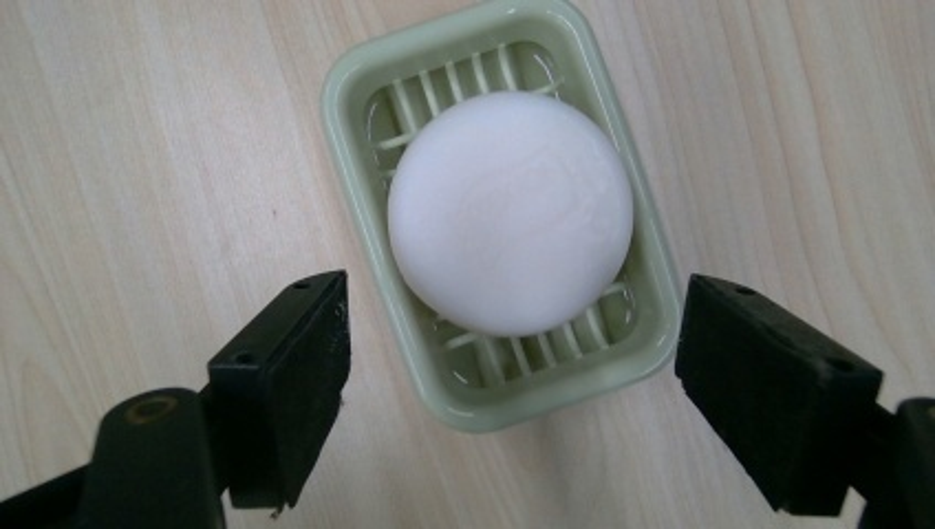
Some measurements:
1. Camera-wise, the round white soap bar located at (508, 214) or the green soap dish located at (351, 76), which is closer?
round white soap bar
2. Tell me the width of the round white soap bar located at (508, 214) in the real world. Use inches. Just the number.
2.4
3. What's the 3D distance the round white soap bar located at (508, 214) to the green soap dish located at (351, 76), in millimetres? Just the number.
65
